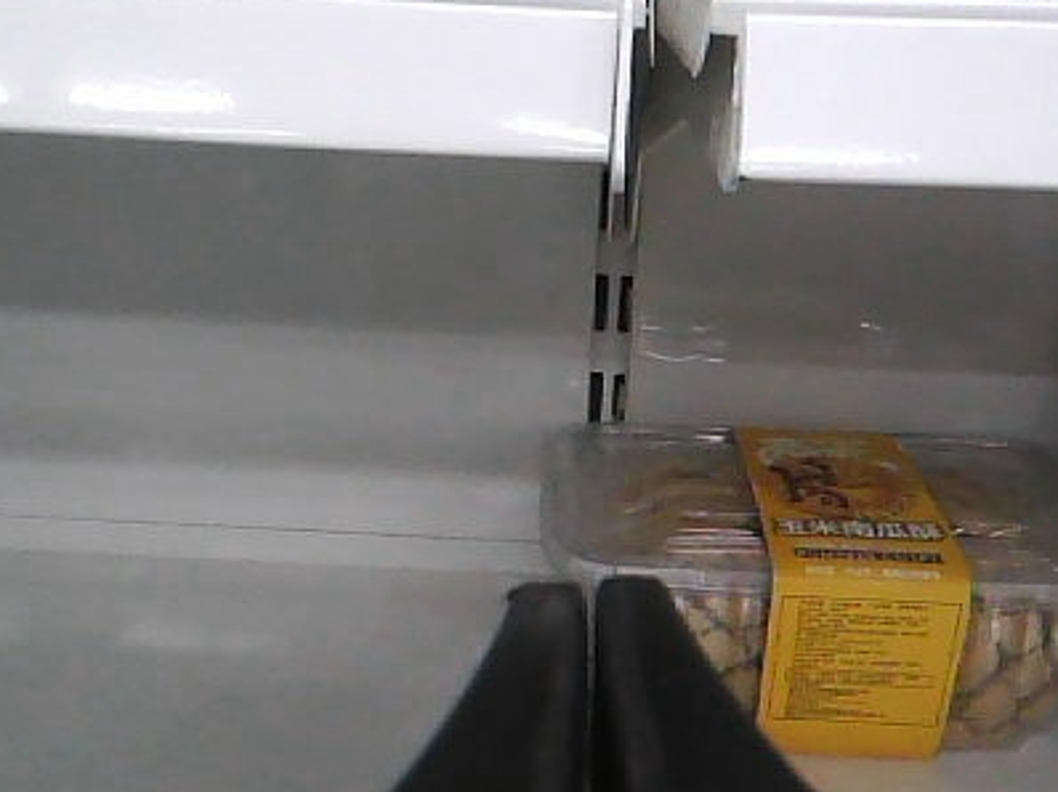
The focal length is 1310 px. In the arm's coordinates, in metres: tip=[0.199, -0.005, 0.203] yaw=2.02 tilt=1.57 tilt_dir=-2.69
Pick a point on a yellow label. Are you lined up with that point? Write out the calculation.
Yellow label: at (849, 580)
Where the gripper would land if it went straight down: below the picture
Gap right in the picture ≈ 0.113 m
Gap up in the picture ≈ 0.314 m
Picture right, in the arm's axes = (cos(yaw), sin(yaw)) = (cos(2.02), sin(2.02)) = (-0.434, 0.901)
Picture up, in the arm's axes = (-sin(yaw), cos(yaw)) = (-0.901, -0.434)
Move = gap right × picture right + gap up × picture up = 0.113 × (-0.434, 0.901) + 0.314 × (-0.901, -0.434) = (-0.332, -0.034) m
Goal = tip + move = (0.199, -0.005) + (-0.332, -0.034) = (-0.133, -0.039) m
Distance to move = √((-0.332)² + (-0.034)²) = 0.334 m
Lined up (within 0.02 m)? 0.334 ≥ 0.02, so no
